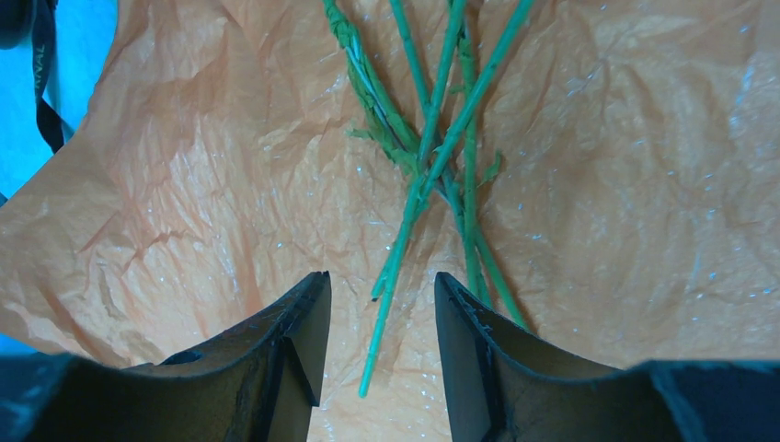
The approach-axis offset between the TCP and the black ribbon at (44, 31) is 24.0 centimeters.
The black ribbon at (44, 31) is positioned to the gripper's left.
